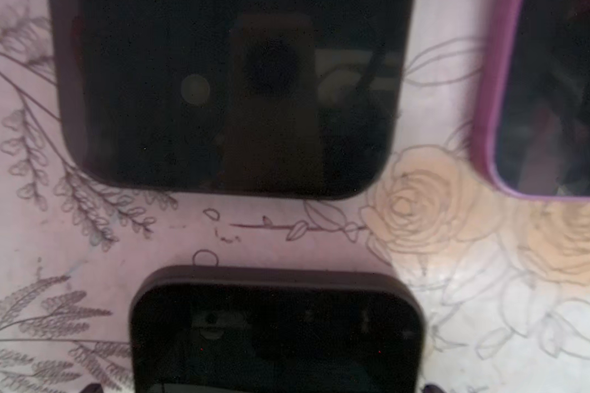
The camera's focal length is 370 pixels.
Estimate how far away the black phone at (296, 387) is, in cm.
9.3
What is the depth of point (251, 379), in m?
0.095
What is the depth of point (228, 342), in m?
0.092
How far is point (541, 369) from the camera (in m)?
0.104
